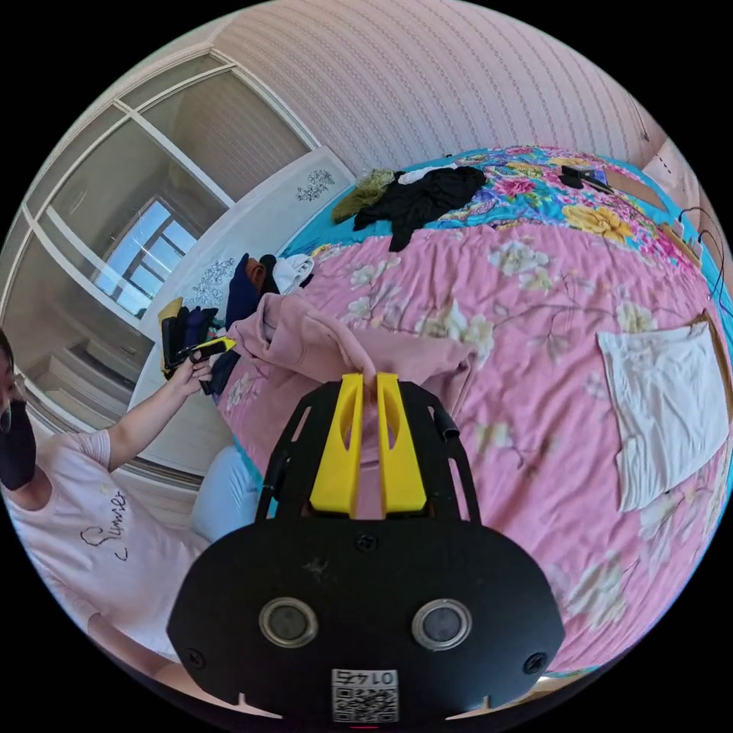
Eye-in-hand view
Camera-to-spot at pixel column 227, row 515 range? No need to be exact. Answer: about 16 inches
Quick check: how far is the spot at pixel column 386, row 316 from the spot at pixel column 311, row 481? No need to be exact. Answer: about 16 inches
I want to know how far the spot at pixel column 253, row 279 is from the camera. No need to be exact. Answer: about 23 inches
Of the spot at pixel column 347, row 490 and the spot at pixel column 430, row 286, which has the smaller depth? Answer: the spot at pixel column 347, row 490
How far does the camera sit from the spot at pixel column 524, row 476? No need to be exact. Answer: about 7 inches
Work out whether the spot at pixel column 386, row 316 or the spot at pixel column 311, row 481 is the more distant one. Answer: the spot at pixel column 386, row 316
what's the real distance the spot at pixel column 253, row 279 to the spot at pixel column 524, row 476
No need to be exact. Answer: about 30 inches
